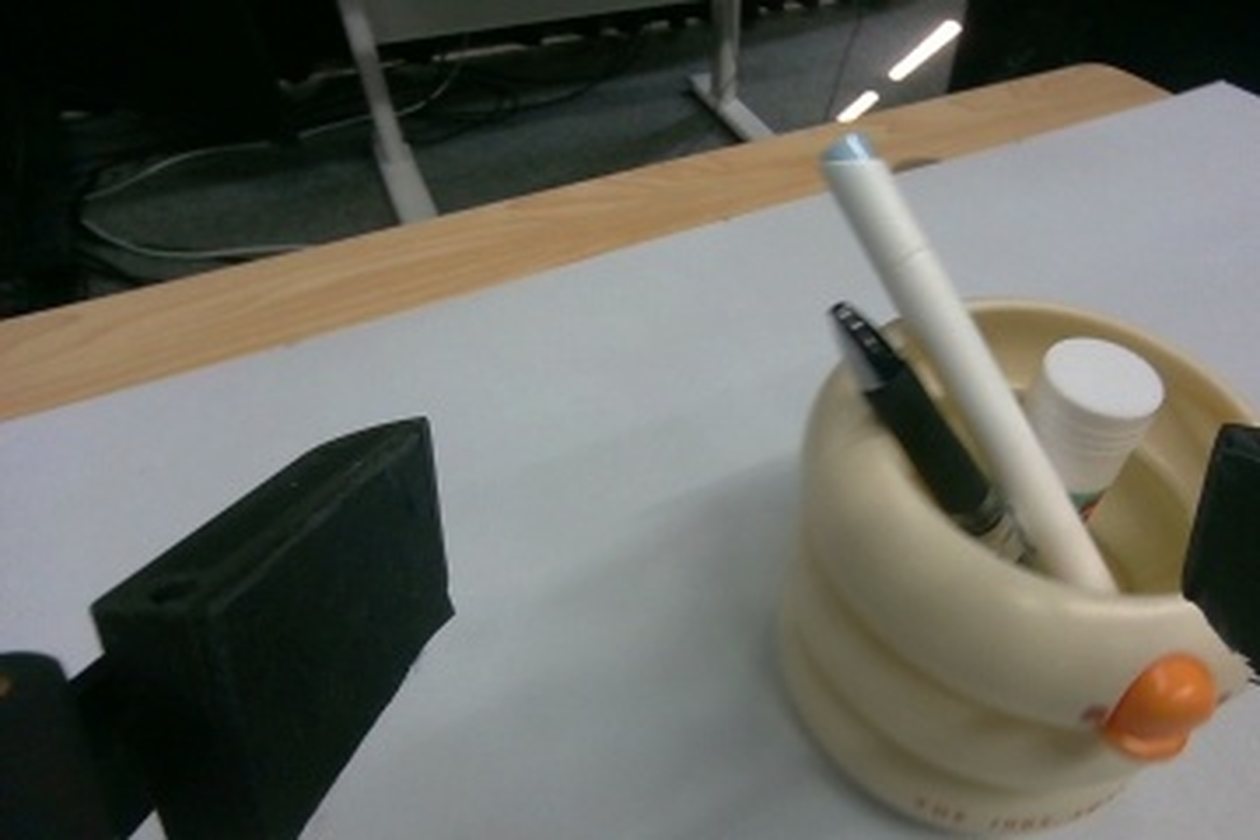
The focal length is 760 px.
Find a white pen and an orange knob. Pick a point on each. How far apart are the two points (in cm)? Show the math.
White pen: at (957, 351), depth ≈ 15.6 cm
Orange knob: at (1156, 701), depth ≈ 12.2 cm
Gap across the image ≈ 6.4 cm
Depth gap = 15.6 − 12.2 = 3.4 cm
Distance = √(gap across the image² + depth gap²) = √(6.4² + 3.4²) = 7.2 cm
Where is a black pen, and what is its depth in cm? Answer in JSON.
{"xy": [908, 421], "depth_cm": 14.4}
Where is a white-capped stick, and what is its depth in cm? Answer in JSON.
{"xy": [1093, 404], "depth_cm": 15.6}
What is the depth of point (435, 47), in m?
1.839
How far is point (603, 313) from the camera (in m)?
0.322
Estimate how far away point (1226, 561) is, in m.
0.083
